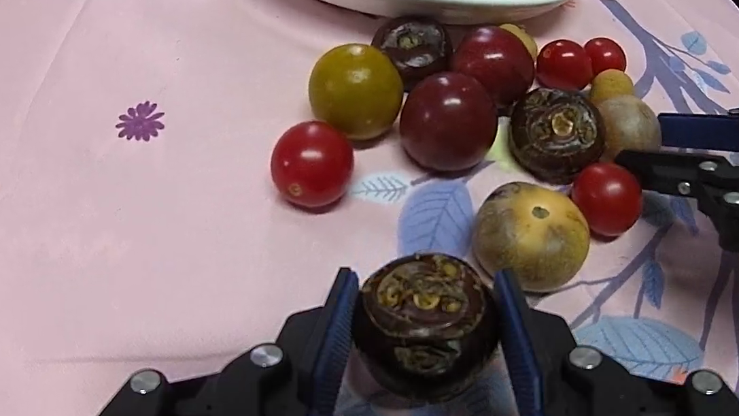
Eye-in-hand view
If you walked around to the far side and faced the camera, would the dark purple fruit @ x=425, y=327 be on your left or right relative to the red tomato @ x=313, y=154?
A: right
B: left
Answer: B
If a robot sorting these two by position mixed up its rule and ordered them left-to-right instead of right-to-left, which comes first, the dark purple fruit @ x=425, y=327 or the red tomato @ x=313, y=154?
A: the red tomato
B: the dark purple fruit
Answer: A
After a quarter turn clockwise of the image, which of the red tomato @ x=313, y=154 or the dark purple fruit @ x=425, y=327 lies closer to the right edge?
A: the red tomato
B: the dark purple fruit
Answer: A
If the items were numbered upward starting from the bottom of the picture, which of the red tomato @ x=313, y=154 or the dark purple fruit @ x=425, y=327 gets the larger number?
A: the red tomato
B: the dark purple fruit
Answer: A
